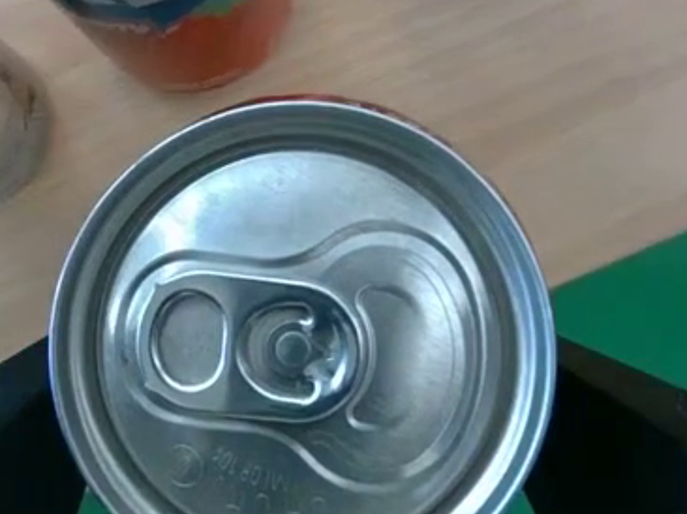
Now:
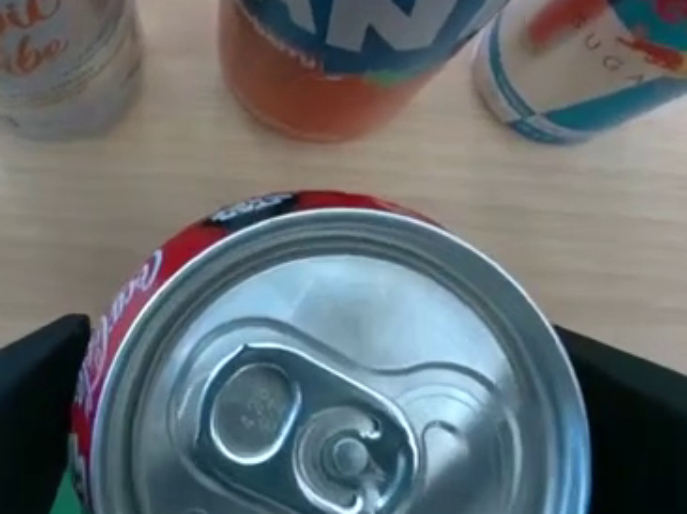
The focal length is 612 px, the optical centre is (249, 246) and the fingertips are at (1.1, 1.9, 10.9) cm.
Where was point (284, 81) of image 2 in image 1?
[144, 51]
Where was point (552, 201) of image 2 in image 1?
[488, 20]
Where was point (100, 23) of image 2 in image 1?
out of view
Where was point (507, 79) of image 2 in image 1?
out of view
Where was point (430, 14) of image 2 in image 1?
out of view
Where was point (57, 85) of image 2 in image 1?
out of view
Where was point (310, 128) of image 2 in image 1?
[210, 75]
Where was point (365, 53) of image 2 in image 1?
out of view
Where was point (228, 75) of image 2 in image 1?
[117, 64]
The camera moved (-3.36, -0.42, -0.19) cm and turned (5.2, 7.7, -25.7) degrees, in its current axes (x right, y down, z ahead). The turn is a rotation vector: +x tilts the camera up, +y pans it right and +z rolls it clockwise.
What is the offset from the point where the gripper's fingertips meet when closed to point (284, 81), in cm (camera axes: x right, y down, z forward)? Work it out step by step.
Same point in image 1: (144, 51)
Lens distortion: small
Without the rotation = (144, 51) rotated by (-5.2, -7.7, 25.7) degrees = (147, 61)
Parallax in x = 147 - 284 = -137 px
Pixels from centre = 147 - 249 = -102 px
Depth = (focal length · move right - pixels from centre · move ahead) / parallax = (612 · (-3.36) - (-102) · (-0.19)) / (-137) = (-2056.32 - 19.38) / (-137) = -2075.7 / (-137) = 15.2 cm
Right of the camera = (x - centre x) · depth / focal length = (284 - 249) · 15.2 / 612 = 0.9 cm
Down from the camera = (y - centre y) · depth / focal length = (81 - 246) · 15.2 / 612 = -4.1 cm
From the fingertips = (right, down, depth) - fingertips = (0.9, -4.1, 15.2) - (1.1, 1.9, 10.9) = (-0.2, -6.0, 4.3) cm
Would closing now pinch that exact spot? no
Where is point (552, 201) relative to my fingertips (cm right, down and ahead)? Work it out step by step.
Same point in image 1: (488, 20)
Lens distortion: small
Without the rotation = (488, 20) rotated by (-5.2, -7.7, 25.7) degrees = (452, 187)
Parallax in x = 452 - 552 = -100 px
Pixels from centre = 452 - 249 = 203 px
Depth = (focal length · move right - pixels from centre · move ahead) / parallax = (612 · (-3.36) - 203 · (-0.19)) / (-100) = (-2056.32 - (-38.57)) / (-100) = -2017.75 / (-100) = 20.2 cm
Right of the camera = (x - centre x) · depth / focal length = (552 - 249) · 20.2 / 612 = 10.0 cm
Down from the camera = (y - centre y) · depth / focal length = (201 - 246) · 20.2 / 612 = -1.5 cm
From the fingertips = (right, down, depth) - fingertips = (10.0, -1.5, 20.2) - (1.1, 1.9, 10.9) = (8.9, -3.4, 9.3) cm
Would closing now pinch that exact spot? no
